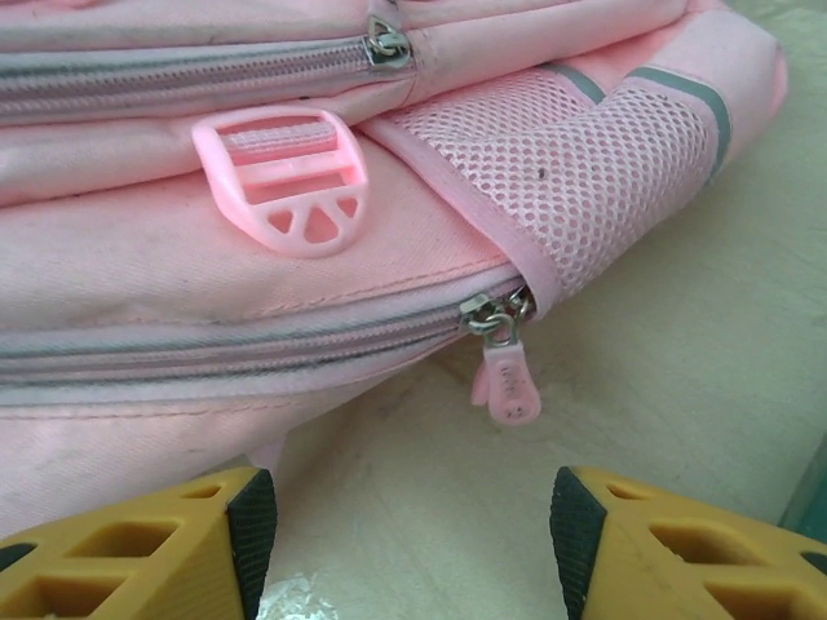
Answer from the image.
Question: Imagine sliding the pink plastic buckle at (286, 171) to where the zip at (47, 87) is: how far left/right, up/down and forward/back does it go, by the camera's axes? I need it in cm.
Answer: Left: 4.4 cm, up: 1.3 cm, back: 1.4 cm.

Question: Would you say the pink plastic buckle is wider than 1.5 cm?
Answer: Yes.

